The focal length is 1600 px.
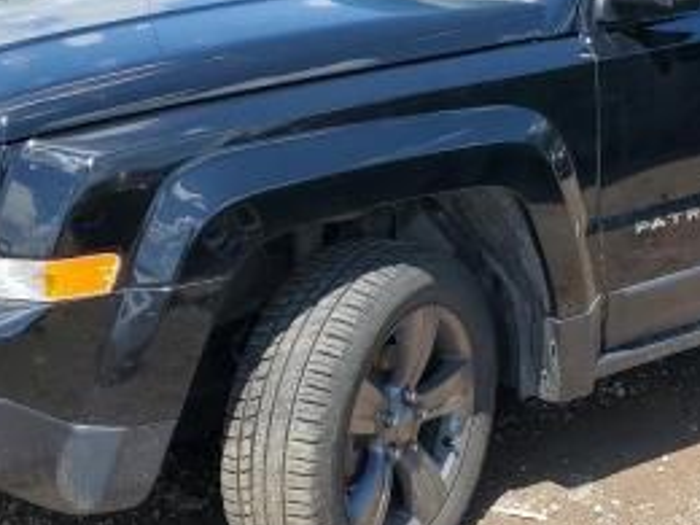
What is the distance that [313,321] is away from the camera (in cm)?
342

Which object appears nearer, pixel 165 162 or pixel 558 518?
pixel 165 162

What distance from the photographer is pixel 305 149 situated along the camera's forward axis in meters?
3.31

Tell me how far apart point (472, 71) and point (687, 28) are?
665mm

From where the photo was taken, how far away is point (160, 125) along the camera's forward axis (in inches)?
126

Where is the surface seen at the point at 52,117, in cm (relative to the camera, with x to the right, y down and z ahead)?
(-57, -28, 315)

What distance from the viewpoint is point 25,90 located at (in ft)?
10.5

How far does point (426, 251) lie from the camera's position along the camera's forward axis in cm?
362

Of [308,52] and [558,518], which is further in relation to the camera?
[558,518]

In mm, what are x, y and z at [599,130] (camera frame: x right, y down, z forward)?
(591, -313, 3762)

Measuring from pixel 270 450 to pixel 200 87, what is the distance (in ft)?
2.53

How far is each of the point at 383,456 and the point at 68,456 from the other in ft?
2.44

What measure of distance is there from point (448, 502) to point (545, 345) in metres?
0.44

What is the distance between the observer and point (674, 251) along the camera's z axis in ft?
13.2

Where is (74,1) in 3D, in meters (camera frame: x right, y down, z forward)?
(-0.65, -0.62, 3.84)

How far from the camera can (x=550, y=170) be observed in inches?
144

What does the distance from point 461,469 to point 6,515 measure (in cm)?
116

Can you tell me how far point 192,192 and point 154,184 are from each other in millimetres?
74

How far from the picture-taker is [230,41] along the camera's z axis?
3416 mm

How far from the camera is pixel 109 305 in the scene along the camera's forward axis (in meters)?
3.15
